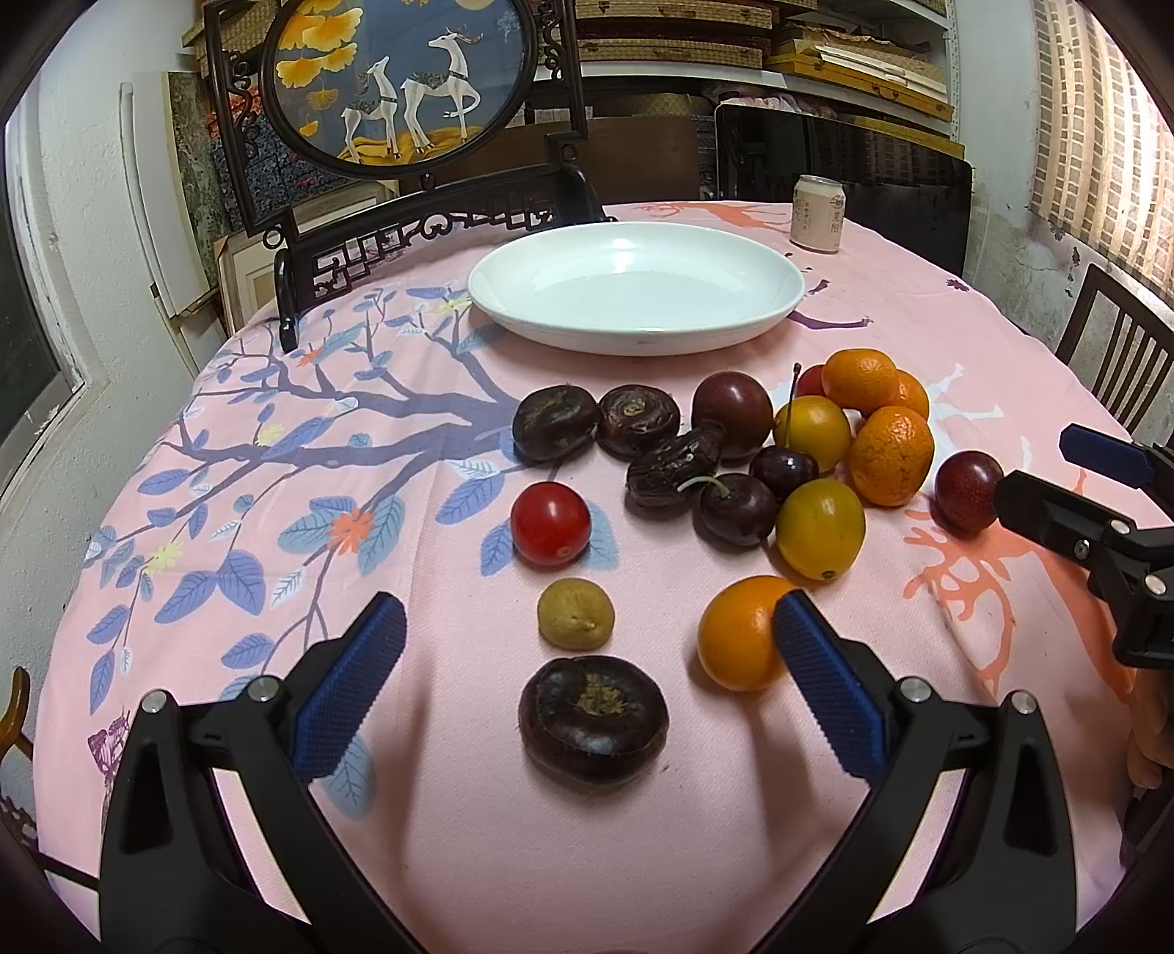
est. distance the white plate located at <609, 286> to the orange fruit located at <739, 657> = 313 mm.
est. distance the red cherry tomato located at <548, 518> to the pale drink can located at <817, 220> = 483 mm.
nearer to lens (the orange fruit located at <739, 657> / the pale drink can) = The orange fruit.
